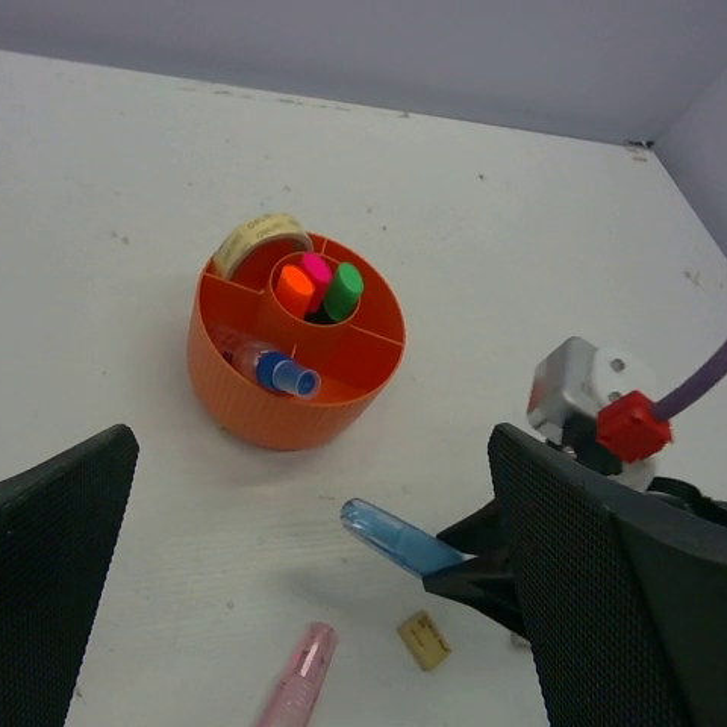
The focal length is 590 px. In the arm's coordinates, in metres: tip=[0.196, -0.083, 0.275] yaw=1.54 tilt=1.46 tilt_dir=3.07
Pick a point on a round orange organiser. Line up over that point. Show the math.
Round orange organiser: pixel (356, 352)
Going straight down, the gripper lands at: (190, 649)
Error right in the picture ≈ 0.085 m
Error up in the picture ≈ 0.189 m
Picture right, in the arm's axes = (cos(yaw), sin(yaw)) = (cos(1.54), sin(1.54)) = (0.031, 1.000)
Picture up, in the arm's axes = (-sin(yaw), cos(yaw)) = (-1.000, 0.031)
Move = error right · picture right + error up · picture up = 0.085 · (0.031, 1.000) + 0.189 · (-1.000, 0.031) = (-0.186, 0.091) m
New position = tip + move = (0.196, -0.083) + (-0.186, 0.091) = (0.010, 0.008) m
Distance to move = √((-0.186)² + 0.091²) = 0.207 m
Lined up to begin with (within 0.02 m)? 0.207 ≥ 0.02, so no
